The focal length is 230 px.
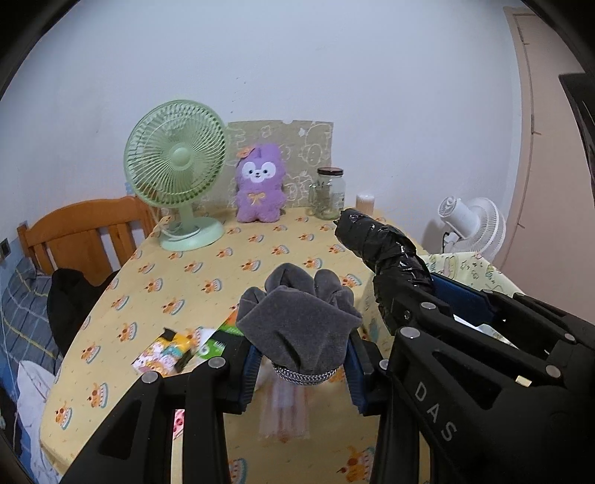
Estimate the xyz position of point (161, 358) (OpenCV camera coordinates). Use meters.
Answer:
(-0.157, 0.111, 0.209)

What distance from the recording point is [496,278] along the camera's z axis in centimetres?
23.7

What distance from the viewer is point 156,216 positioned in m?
0.628

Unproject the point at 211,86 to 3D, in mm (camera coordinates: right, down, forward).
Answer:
(-257, -504, 487)

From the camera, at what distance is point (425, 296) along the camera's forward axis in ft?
0.324

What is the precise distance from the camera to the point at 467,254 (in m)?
0.279

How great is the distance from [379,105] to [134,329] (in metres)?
0.853

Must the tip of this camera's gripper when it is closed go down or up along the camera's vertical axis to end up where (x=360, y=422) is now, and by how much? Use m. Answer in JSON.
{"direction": "down", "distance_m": 0.126}

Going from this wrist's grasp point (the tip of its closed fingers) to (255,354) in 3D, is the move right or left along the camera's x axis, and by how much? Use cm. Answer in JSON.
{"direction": "left", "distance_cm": 1.9}

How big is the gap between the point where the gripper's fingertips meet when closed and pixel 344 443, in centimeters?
14.7

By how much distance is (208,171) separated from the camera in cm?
42.1

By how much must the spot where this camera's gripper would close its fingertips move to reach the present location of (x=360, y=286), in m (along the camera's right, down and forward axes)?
(0.102, 0.009, 0.246)

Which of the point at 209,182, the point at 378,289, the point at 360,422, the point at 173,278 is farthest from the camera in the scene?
the point at 209,182

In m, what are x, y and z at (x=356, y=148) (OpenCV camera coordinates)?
(0.182, -0.360, 0.658)

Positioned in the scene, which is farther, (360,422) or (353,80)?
(353,80)

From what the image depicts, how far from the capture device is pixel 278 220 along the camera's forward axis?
0.627m

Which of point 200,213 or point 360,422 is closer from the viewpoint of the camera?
point 360,422

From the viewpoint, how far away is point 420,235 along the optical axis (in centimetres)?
86.6

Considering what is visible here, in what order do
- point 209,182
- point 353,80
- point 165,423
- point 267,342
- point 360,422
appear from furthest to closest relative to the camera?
point 353,80 > point 209,182 > point 360,422 > point 267,342 > point 165,423

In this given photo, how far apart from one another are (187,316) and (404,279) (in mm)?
300

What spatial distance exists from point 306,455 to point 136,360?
0.702 ft

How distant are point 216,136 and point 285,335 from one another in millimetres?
441

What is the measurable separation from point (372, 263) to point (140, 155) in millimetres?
421

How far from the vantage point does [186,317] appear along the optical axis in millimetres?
304

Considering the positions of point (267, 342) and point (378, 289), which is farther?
point (378, 289)

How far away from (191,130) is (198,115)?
3.2 centimetres

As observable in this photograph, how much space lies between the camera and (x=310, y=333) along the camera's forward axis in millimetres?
87
